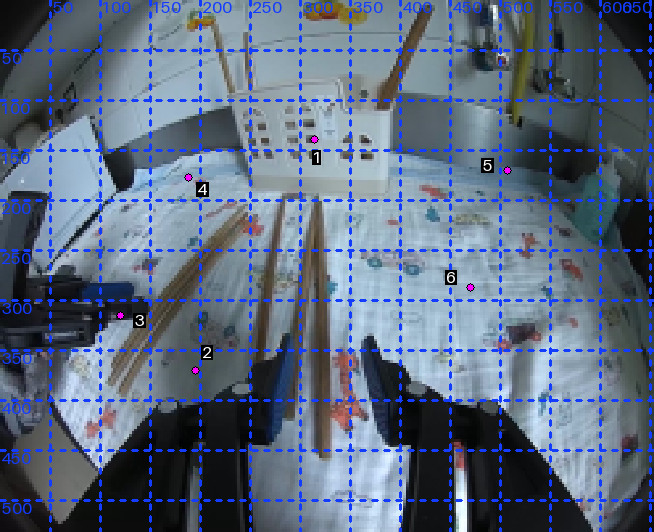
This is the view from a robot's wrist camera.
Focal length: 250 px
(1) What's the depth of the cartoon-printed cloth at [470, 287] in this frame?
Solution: ~18.4 cm
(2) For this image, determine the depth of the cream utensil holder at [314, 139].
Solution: ~24.8 cm
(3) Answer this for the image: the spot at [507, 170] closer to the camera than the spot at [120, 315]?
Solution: no
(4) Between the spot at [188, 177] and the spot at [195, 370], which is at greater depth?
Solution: the spot at [188, 177]
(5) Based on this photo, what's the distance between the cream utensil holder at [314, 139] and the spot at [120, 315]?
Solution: ~25.8 cm
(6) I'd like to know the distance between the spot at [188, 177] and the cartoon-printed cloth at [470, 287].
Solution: ~48.5 cm
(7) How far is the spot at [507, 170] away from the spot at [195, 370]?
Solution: ~51.3 cm
